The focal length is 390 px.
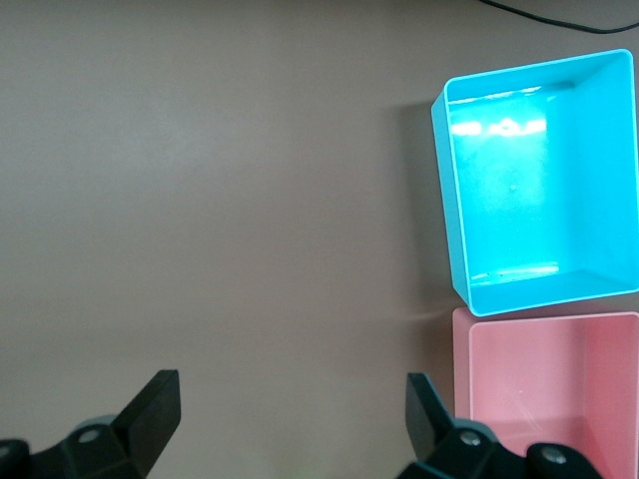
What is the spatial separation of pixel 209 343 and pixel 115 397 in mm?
192

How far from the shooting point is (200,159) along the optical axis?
0.60 meters

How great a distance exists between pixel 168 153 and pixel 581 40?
2.136ft

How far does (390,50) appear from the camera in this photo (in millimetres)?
579

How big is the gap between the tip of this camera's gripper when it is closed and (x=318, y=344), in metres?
0.49

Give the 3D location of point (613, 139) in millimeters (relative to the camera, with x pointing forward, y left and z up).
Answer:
(520, -396, 139)

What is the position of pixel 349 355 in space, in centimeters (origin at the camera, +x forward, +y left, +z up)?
(63.8, -4.6, -19.0)

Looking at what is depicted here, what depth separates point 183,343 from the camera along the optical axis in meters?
0.64

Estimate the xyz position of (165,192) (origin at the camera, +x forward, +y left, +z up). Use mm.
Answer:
(609, 248, 78)

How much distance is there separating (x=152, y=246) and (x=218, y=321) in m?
0.16

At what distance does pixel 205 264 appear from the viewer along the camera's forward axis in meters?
0.62

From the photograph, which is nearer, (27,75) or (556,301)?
(556,301)

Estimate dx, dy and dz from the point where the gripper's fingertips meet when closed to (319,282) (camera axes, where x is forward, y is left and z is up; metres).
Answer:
(0.460, -0.006, -0.008)

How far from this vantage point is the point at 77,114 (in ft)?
1.95

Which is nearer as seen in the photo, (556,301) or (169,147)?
(556,301)

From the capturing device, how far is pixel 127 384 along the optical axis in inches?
25.53

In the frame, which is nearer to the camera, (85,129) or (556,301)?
(556,301)

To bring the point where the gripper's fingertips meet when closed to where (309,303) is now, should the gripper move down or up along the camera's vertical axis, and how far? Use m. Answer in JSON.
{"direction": "down", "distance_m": 0.042}

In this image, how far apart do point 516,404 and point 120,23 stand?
87.6 centimetres

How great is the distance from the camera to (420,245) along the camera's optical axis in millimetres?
615

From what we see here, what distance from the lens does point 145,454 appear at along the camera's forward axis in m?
0.12

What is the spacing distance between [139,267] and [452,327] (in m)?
0.52

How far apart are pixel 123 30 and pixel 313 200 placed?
1.263 ft

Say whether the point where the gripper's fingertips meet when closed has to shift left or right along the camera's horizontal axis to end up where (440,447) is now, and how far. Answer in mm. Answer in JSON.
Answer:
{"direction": "right", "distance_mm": 43}

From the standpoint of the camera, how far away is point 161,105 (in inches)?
23.34
